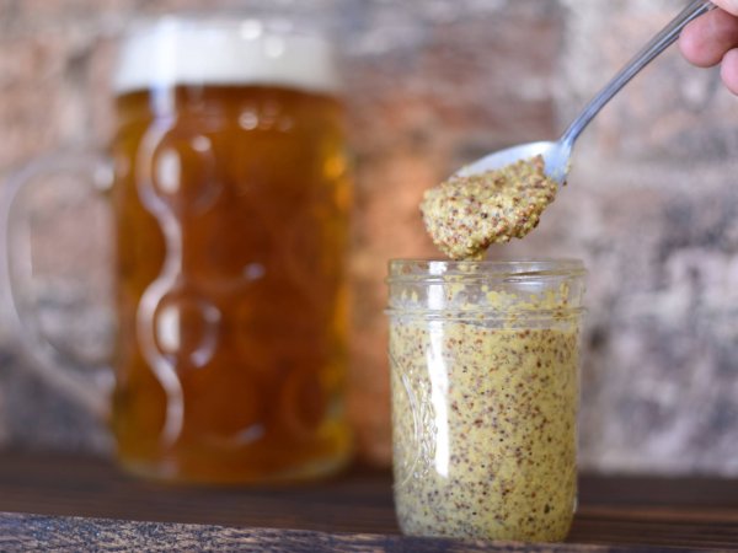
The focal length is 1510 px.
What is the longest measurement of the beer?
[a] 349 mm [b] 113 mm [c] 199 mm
[c] 199 mm

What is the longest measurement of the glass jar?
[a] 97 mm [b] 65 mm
[a] 97 mm

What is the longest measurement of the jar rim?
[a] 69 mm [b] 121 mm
[a] 69 mm

